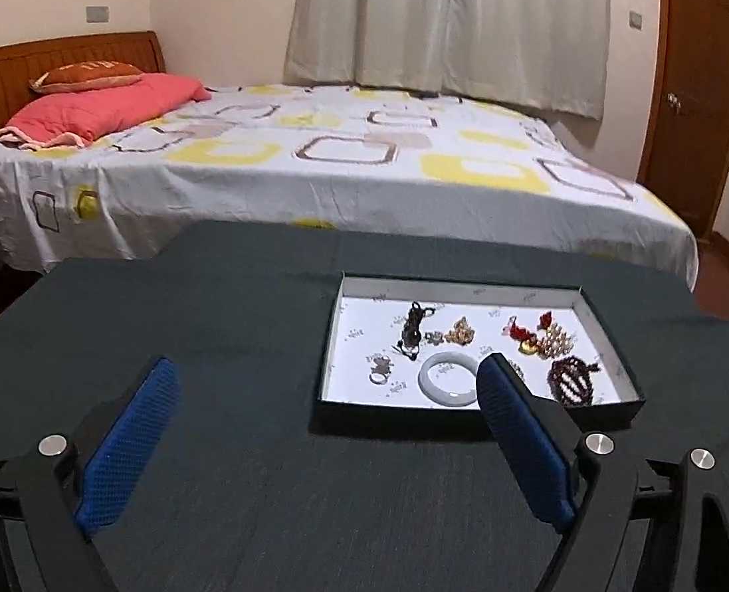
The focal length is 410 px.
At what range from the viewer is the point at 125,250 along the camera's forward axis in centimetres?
81.2

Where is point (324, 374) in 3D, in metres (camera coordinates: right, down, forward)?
(-0.036, 0.073, 0.373)

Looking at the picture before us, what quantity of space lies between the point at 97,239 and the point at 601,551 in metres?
1.017

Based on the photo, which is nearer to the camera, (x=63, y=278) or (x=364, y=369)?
(x=364, y=369)

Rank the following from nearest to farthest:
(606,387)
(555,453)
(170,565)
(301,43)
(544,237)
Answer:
(555,453) → (170,565) → (606,387) → (544,237) → (301,43)

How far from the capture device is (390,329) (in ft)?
1.548

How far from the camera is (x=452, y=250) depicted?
2.217ft

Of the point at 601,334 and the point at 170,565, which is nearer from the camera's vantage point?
the point at 170,565

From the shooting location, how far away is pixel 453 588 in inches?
9.23

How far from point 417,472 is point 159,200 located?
2.401 feet

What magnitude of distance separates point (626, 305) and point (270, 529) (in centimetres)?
56.8

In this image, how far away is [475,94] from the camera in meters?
1.796

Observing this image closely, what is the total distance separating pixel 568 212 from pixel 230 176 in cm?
65.6

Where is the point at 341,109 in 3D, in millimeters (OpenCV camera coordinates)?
(-76, -672, 1374)

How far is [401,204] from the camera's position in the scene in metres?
0.725

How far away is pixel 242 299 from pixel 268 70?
73.83 inches

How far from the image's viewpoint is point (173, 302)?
1.579 ft

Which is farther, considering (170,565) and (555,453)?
(170,565)

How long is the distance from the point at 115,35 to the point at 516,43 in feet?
6.613

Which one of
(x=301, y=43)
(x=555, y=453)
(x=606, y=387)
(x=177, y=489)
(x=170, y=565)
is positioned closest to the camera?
(x=555, y=453)

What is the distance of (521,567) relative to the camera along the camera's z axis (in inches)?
9.64

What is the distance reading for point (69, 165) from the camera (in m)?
0.766

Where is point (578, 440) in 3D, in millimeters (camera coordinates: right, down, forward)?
(48, 33, 78)
